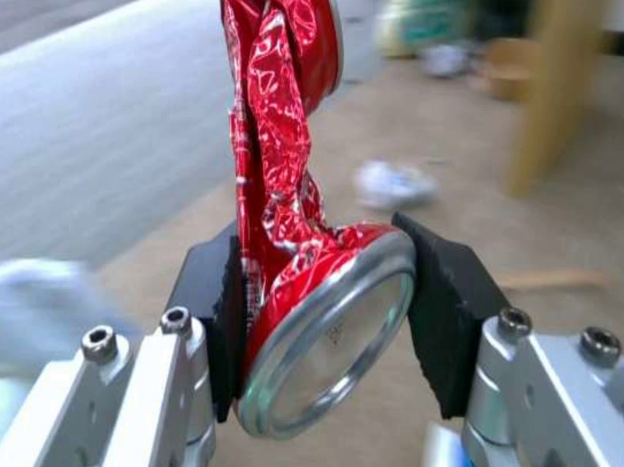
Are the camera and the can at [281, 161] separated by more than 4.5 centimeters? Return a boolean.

True

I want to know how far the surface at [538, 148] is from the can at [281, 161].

74.5 centimeters

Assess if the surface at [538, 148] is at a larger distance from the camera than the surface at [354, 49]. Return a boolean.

False

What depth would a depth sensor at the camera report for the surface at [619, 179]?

75.2 centimeters

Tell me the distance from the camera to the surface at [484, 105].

101.3 centimeters

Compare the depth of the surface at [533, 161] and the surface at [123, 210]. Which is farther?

The surface at [123, 210]

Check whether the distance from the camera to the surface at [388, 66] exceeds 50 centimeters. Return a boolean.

True

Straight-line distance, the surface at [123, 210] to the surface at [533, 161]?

94.1 centimeters

